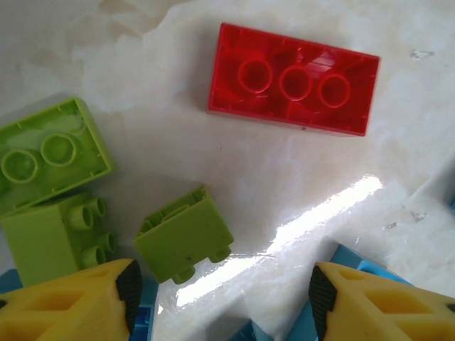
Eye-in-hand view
Turn the photo upside down with a half-turn. Is the small lime brick at (183,238) then to the left or right of the red brick at (293,79)? right
Would a robot be mistaken if it reported that the red brick at (293,79) appears left of the small lime brick at (183,238) in the camera image? yes
